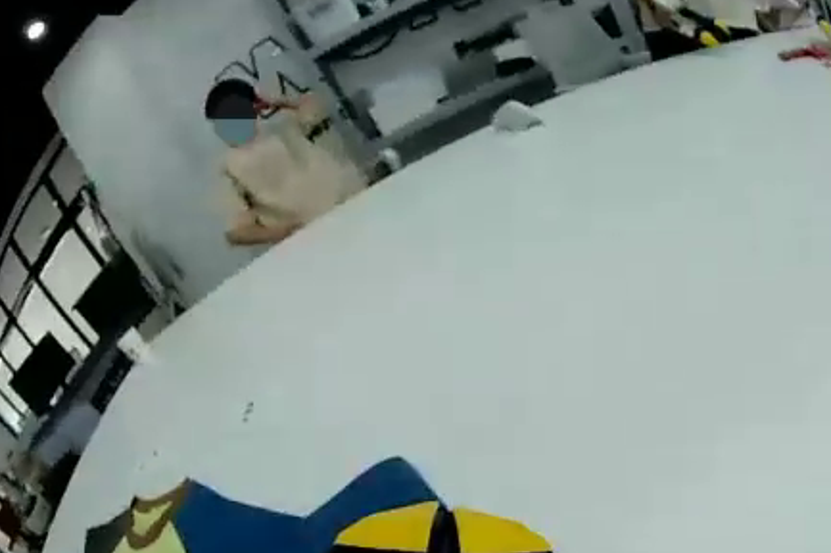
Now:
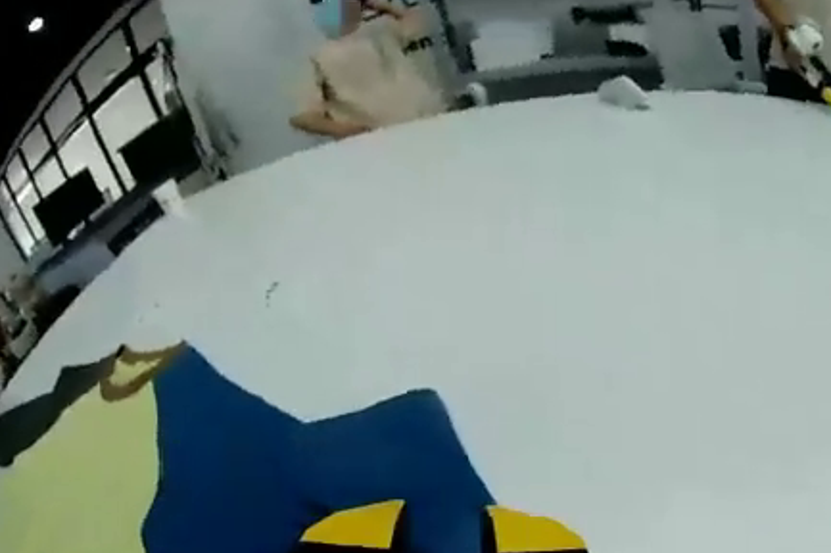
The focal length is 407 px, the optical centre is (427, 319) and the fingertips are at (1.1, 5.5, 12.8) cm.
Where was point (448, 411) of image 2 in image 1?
[417, 468]
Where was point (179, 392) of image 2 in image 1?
[197, 526]
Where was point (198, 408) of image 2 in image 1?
[217, 534]
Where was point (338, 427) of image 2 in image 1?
[330, 510]
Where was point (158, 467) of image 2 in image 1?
out of view
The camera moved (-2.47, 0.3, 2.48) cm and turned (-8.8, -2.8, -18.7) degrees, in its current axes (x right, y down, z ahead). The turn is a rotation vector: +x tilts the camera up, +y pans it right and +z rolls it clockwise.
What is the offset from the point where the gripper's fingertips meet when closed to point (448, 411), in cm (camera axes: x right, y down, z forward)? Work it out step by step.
Match in image 1: (417, 468)
Lens distortion: too large to triangulate
Depth by eye ≈ 21.1 cm
Right of the camera = (x - centre x) * depth / focal length = (448 - 427) * 21.1 / 407 = 1.1 cm
Down from the camera = (y - centre y) * depth / focal length = (411 - 319) * 21.1 / 407 = 4.8 cm
Offset = (right, down, depth) - fingertips = (1.1, 4.8, 21.1) - (1.1, 5.5, 12.8) = (0.0, -0.7, 8.3) cm
Would the fingertips close on that exact spot? no
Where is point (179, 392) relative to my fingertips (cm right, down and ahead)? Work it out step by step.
Match in image 1: (197, 526)
Lens distortion: too large to triangulate
Depth by eye ≈ 27.6 cm
Right of the camera ≈ -19.7 cm
Down from the camera ≈ 5.8 cm
Offset = (right, down, depth) - fingertips = (-19.7, 5.8, 27.6) - (1.1, 5.5, 12.8) = (-20.8, 0.3, 14.8) cm
Would the fingertips close on that exact spot? no
